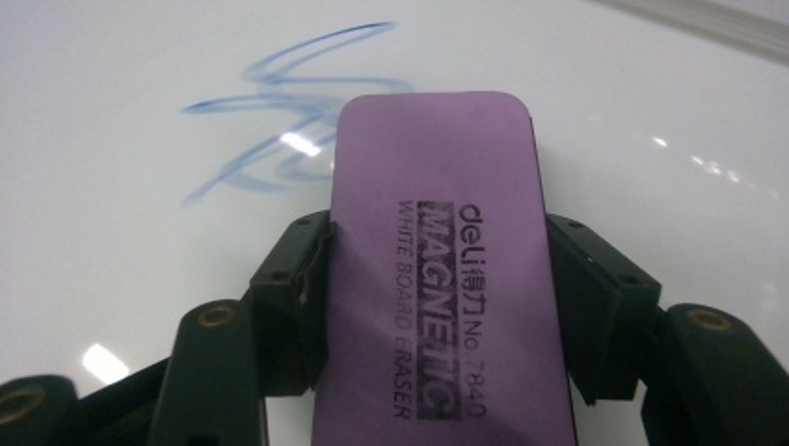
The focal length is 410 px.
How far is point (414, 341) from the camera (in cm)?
7.9
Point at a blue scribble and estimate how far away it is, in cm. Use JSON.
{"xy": [280, 95], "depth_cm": 14.6}
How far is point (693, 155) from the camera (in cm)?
13.0
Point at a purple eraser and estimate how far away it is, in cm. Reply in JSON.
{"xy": [445, 376], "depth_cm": 7.6}
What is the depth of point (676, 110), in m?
0.136
